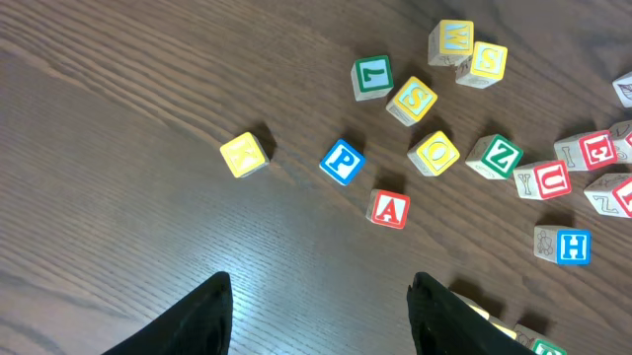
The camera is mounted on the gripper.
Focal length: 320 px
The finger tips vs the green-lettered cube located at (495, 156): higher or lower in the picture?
lower
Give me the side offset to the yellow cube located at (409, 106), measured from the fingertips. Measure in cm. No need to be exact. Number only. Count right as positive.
8
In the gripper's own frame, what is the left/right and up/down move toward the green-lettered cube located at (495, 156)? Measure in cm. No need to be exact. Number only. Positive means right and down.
[16, 3]
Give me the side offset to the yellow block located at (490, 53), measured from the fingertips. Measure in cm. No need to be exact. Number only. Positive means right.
15
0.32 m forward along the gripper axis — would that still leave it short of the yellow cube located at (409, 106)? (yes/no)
no
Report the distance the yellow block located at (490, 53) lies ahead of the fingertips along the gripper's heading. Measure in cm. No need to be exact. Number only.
23
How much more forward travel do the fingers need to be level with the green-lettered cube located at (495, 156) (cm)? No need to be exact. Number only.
19
